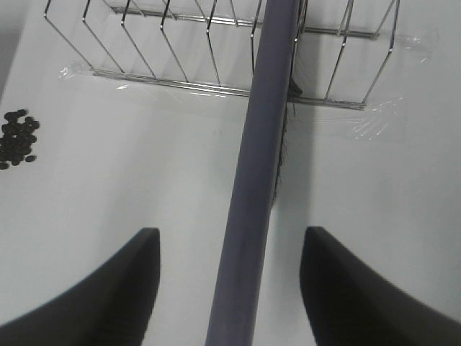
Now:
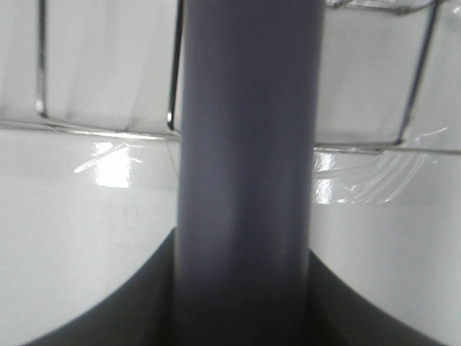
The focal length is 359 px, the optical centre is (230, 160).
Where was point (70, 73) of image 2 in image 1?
[199, 61]
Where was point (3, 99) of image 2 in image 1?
[165, 71]
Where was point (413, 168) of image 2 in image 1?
[385, 120]
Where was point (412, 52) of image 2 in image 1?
[381, 57]
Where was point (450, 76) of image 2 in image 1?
[405, 70]
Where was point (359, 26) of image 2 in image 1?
[351, 44]
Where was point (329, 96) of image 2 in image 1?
[334, 78]
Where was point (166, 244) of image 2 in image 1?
on the gripper
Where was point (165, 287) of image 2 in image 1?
on the gripper
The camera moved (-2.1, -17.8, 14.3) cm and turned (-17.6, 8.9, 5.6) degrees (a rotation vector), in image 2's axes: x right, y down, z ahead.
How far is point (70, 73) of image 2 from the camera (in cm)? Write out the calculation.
Match in image 1: (199, 61)
Lens distortion: small
Corrected for the turn = (199, 61) rotated by (17.6, -8.9, -5.6) degrees = (115, -71)
Disparity in y = -71 - 73 = -144 px
Pixels from centre = -71 - 160 = -231 px
Depth = (focal length * move down - pixels from centre * move ahead) / disparity = (359 * (-17.8) - (-231) * 14.3) / (-144) = (-6390.2 - (-3303.3)) / (-144) = -3086.9 / (-144) = 21.4 cm
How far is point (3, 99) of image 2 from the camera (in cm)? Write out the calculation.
Match in image 1: (165, 71)
Lens distortion: small
Corrected for the turn = (165, 71) rotated by (17.6, -8.9, -5.6) degrees = (75, -57)
Disparity in y = -57 - 99 = -156 px
Pixels from centre = -57 - 160 = -217 px
Depth = (focal length * move down - pixels from centre * move ahead) / disparity = (359 * (-17.8) - (-217) * 14.3) / (-156) = (-6390.2 - (-3103.1)) / (-156) = -3287.1 / (-156) = 21.1 cm
